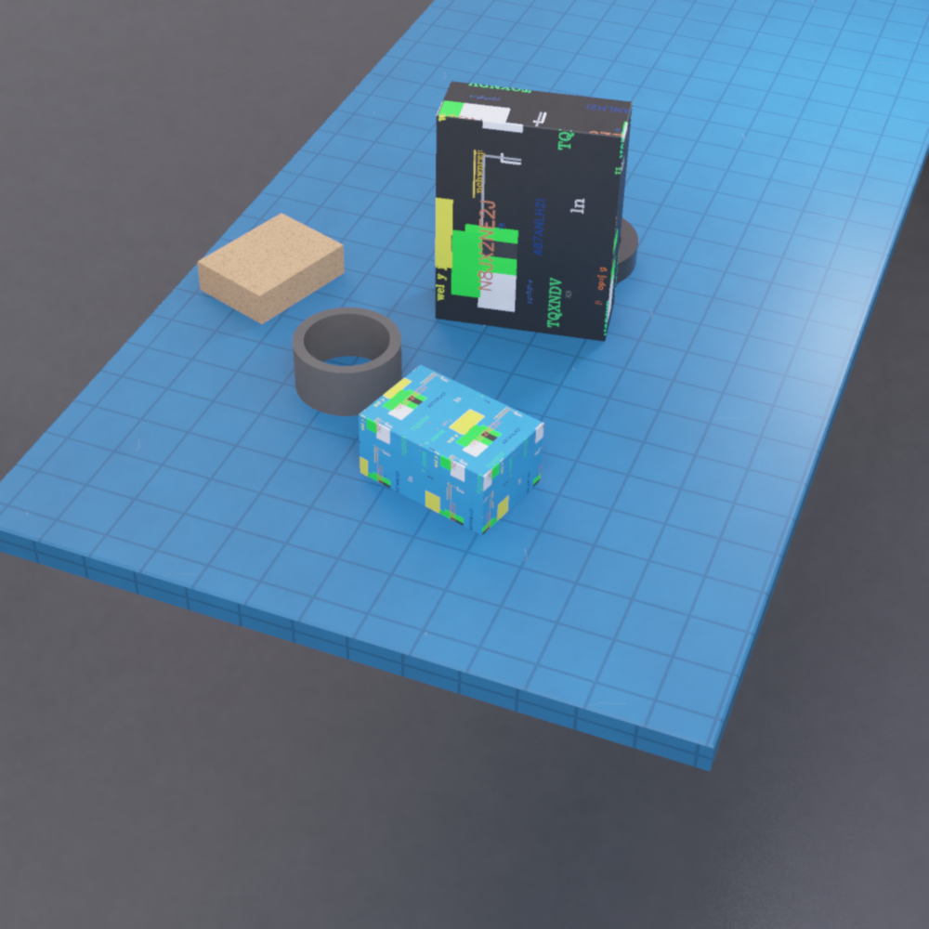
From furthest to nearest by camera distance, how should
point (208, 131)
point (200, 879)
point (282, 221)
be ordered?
point (208, 131) → point (200, 879) → point (282, 221)

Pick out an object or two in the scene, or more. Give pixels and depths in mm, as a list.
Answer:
- box (529, 208): 1475 mm

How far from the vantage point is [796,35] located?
201.5cm

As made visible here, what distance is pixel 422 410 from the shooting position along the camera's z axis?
4.506 ft

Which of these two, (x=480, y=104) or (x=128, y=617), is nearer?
(x=480, y=104)

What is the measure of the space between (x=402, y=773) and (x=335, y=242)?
0.806m

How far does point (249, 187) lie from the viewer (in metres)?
3.169

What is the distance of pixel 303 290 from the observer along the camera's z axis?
1590 mm

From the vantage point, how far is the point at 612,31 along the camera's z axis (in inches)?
79.37

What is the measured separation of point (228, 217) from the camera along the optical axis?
3.090 meters

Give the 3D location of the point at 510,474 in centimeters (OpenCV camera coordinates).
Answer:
(3.7, 0.8, 135.2)

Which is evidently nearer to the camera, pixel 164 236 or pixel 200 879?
pixel 200 879

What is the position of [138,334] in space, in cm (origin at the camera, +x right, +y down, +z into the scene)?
(-30.1, -12.0, 155.0)

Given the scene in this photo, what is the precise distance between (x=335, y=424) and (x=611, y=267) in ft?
0.931

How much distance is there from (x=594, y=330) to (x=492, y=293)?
9.9 centimetres

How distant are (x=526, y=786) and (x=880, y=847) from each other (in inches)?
17.41

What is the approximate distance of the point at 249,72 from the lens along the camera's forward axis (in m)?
3.500

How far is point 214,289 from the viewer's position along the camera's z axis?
5.208 ft
